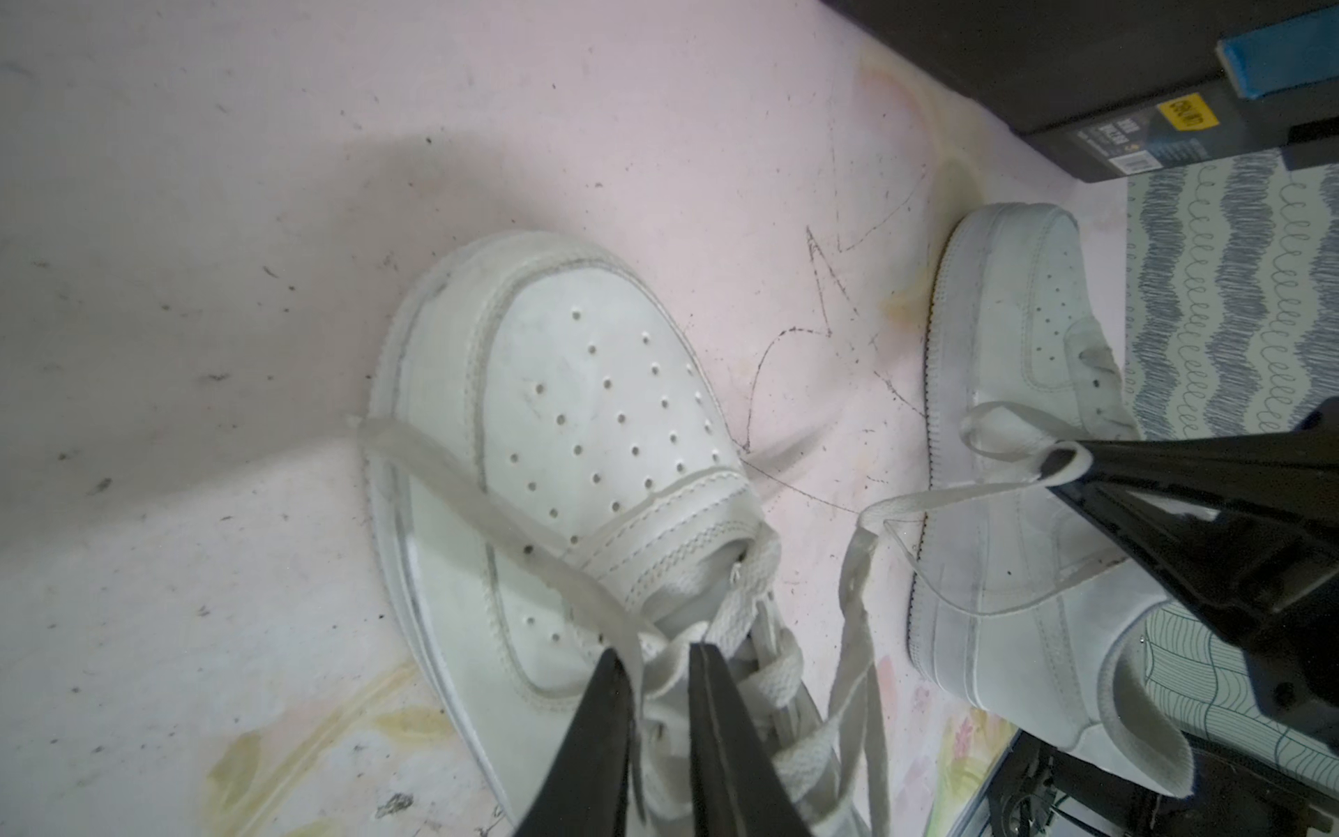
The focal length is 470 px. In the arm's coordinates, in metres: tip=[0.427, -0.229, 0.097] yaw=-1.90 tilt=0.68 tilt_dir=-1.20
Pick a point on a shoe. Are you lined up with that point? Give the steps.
Shoe: at (569, 524)
Where the gripper would land if lowered vertically: (661, 673)
Offset right in the image ≈ -0.011 m
Offset up in the image ≈ 0.026 m
Image right, in the arm's axes = (cos(yaw), sin(yaw)) = (cos(-1.90), sin(-1.90)) = (-0.323, -0.946)
Image up, in the arm's axes = (-sin(yaw), cos(yaw)) = (0.946, -0.323)
Move = offset right * image right + offset up * image up = -0.011 * (-0.323, -0.946) + 0.026 * (0.946, -0.323) = (0.028, 0.002) m
New position = tip + move = (0.427, -0.229) + (0.028, 0.002) = (0.455, -0.227) m
Length of the move = sqrt(0.028^2 + 0.002^2) = 0.028 m
Lined up (within 0.02 m)? 0.028 >= 0.02, so no
